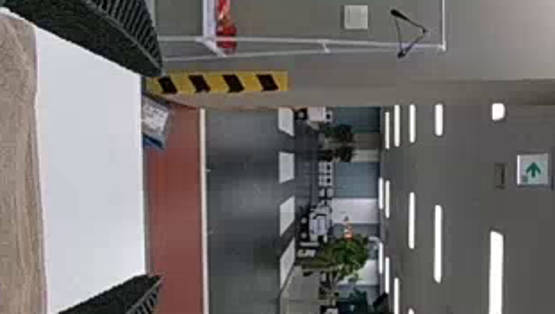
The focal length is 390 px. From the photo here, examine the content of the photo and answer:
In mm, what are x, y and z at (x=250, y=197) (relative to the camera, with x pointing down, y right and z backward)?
(490, -313, -4723)

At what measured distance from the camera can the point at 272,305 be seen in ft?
19.017

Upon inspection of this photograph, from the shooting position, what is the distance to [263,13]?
6.945ft

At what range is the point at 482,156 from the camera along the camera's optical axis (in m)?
4.197

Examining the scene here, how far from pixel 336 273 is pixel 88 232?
8.808 meters

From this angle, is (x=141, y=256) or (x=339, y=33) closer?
(x=141, y=256)

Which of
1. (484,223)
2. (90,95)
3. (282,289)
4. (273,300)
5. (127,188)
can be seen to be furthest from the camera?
(282,289)

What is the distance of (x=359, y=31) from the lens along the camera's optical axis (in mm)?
2026

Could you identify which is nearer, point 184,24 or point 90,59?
point 90,59

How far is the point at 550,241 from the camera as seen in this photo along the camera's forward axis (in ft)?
8.964

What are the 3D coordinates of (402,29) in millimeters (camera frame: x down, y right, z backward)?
(-663, 650, -1979)

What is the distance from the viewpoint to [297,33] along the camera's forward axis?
2084 mm

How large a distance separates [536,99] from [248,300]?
3.578m

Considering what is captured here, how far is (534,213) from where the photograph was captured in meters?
2.986

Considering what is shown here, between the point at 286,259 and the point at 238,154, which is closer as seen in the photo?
the point at 238,154

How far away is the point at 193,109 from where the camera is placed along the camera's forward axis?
2970mm

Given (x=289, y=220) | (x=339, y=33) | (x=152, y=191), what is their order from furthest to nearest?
1. (x=289, y=220)
2. (x=152, y=191)
3. (x=339, y=33)

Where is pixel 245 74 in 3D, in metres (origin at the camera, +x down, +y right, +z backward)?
(-0.445, -0.167, -2.130)

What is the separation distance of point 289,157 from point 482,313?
4685 millimetres

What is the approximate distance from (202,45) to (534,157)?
245.3 centimetres

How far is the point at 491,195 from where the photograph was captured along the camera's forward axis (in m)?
3.901

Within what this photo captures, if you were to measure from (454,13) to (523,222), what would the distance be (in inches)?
86.44

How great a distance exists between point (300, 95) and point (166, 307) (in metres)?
1.597
